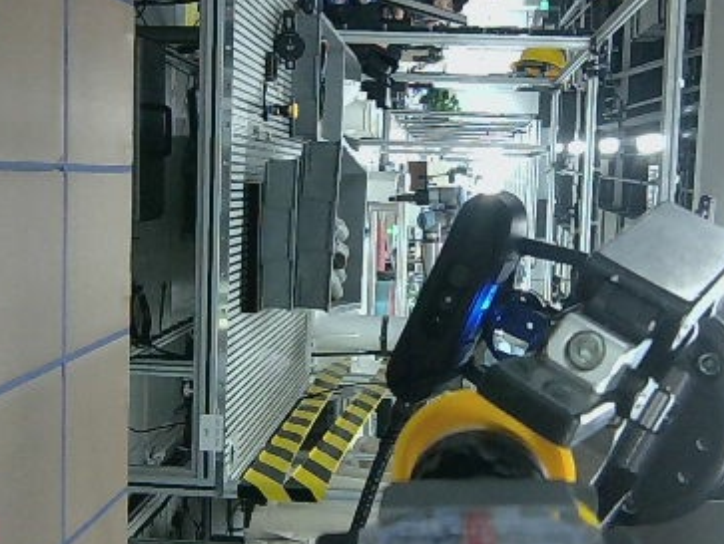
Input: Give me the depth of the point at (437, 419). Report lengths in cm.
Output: Roughly 19.0 centimeters.
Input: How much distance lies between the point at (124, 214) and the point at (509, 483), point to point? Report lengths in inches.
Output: It's about 49.4 inches.
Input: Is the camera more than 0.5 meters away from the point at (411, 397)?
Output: No
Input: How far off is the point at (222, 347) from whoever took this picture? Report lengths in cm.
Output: Looks like 199.8 centimeters.
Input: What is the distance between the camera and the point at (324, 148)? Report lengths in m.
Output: Maybe 2.323 meters.
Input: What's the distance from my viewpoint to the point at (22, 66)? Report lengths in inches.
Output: It's about 40.0 inches away.
